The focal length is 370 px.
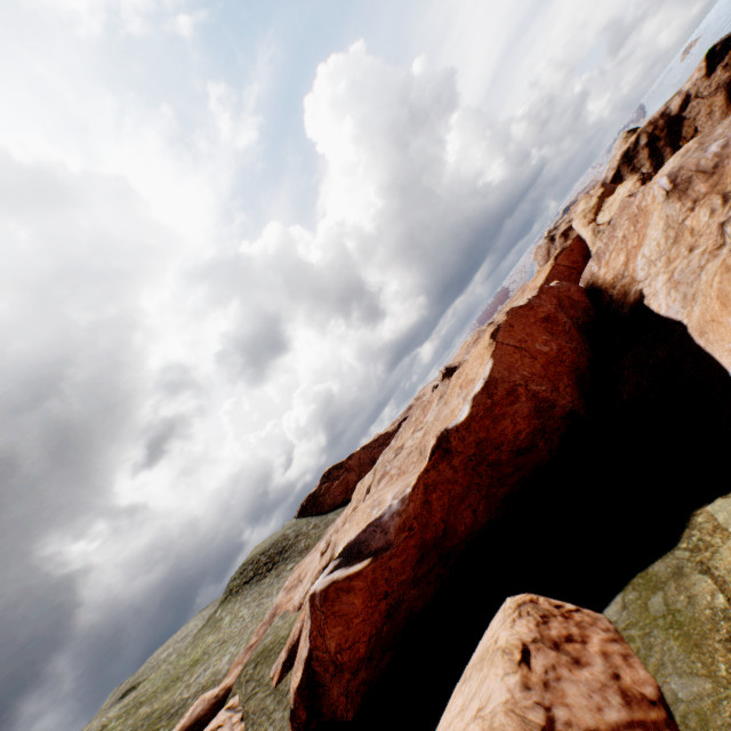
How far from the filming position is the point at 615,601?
1327 cm

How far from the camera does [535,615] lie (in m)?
13.3

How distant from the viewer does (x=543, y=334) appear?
27547 mm

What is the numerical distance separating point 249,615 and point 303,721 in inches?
1146

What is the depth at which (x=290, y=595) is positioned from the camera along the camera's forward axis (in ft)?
125

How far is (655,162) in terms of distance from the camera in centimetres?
5003

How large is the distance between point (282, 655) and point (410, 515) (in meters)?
16.6

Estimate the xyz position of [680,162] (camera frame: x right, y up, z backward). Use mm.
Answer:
(21994, 14171, -25547)

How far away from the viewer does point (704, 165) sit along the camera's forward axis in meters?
23.8

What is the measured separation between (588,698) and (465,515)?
1210 centimetres

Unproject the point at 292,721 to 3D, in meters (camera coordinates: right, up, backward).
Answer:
(-3.89, -19.10, -19.62)

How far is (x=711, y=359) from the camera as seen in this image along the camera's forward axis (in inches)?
717

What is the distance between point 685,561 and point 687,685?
4117mm

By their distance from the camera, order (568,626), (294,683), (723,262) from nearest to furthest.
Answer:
(568,626) → (723,262) → (294,683)

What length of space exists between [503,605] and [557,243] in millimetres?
65101

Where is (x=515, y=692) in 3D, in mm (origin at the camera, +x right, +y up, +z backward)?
(4289, -9345, -10438)

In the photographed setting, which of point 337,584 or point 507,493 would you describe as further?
point 507,493

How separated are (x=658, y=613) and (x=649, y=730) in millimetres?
3721

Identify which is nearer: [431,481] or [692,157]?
[431,481]

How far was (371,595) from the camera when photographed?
63.2 ft

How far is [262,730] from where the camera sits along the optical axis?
72.8 ft

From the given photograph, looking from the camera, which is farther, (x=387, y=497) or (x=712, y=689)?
(x=387, y=497)

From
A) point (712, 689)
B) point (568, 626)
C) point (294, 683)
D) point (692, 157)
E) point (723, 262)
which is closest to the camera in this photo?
point (712, 689)
